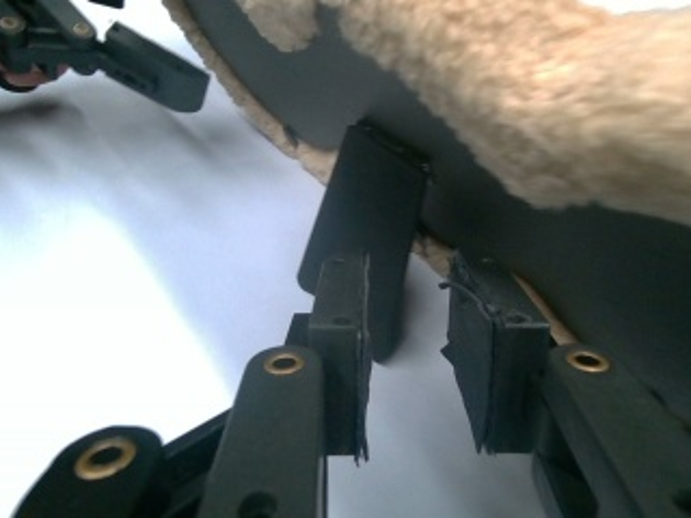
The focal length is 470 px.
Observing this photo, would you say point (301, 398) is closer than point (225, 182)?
Yes

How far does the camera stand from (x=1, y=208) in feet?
0.756

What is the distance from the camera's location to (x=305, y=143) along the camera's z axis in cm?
22.1

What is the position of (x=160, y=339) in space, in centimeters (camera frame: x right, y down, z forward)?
(-6.9, 3.0, 17.9)

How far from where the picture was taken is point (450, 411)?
0.510ft

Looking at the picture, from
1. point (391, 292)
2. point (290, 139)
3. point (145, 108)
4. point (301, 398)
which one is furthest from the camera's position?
point (145, 108)

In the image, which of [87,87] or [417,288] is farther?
[87,87]

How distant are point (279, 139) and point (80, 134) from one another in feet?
0.380

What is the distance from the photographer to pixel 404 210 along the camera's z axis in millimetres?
147

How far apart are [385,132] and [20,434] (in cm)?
15.7

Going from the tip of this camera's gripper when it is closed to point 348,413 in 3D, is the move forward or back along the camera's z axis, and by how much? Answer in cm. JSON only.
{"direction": "back", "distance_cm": 3.7}

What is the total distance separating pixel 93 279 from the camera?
0.200m

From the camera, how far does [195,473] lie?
63 mm

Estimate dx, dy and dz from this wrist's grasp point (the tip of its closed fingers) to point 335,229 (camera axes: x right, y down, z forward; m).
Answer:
(-0.018, -0.017, 0.056)

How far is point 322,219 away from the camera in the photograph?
0.560 feet

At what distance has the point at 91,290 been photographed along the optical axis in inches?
7.73

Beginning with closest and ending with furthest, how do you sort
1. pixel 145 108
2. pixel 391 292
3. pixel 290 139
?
pixel 391 292 → pixel 290 139 → pixel 145 108

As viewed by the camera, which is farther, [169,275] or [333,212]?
[169,275]

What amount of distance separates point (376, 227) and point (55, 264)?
0.145m

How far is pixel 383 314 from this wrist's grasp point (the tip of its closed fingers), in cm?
4.9

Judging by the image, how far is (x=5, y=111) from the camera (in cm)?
28.3

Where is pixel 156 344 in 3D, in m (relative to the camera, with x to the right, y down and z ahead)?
(-0.070, 0.032, 0.178)

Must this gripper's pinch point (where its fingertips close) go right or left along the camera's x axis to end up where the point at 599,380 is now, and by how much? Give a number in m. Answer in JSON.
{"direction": "right", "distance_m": 0.020}

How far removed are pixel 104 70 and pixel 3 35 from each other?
34mm

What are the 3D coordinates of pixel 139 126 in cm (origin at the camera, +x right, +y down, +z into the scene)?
(-11.4, -7.4, 26.6)

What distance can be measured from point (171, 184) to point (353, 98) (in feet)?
0.394

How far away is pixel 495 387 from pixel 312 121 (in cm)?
14.9
